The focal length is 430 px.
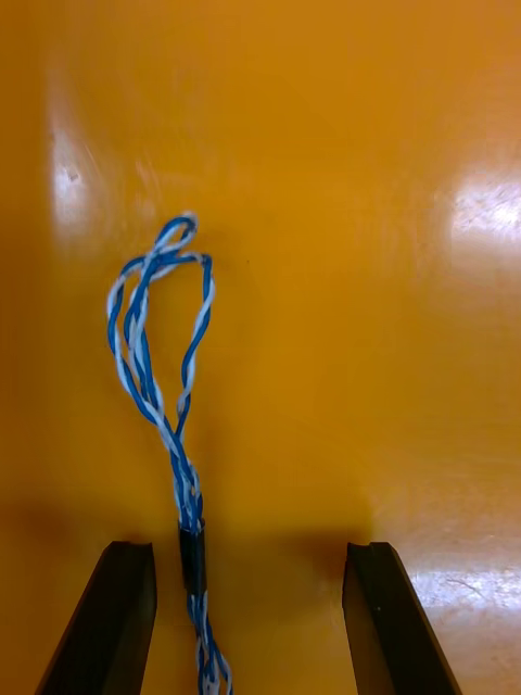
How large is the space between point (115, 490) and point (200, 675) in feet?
0.191

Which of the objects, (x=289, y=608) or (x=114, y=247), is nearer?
(x=114, y=247)

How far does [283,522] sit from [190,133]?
9.4 cm

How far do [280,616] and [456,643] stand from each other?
0.050 meters

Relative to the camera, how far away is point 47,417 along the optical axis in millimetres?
100

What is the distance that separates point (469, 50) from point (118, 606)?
0.435ft

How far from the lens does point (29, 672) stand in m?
0.114

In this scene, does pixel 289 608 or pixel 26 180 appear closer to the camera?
pixel 26 180

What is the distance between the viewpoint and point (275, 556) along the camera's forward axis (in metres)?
0.110

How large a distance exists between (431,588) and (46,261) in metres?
0.127

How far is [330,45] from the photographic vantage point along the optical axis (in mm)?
87

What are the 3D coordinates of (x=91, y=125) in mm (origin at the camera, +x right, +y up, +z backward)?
(-33, 46, -88)

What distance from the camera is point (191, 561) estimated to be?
0.349 ft

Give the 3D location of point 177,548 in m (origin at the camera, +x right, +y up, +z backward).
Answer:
(-0.019, -0.051, -0.109)

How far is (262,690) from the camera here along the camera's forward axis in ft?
0.390

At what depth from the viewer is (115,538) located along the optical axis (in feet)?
0.352

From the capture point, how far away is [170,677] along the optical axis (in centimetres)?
11.7

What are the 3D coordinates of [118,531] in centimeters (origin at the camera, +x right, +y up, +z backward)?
(-3.3, -4.6, -10.7)

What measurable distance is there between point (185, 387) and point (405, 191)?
66 millimetres

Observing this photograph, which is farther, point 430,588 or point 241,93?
point 430,588

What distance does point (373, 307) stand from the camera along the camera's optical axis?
3.85 inches
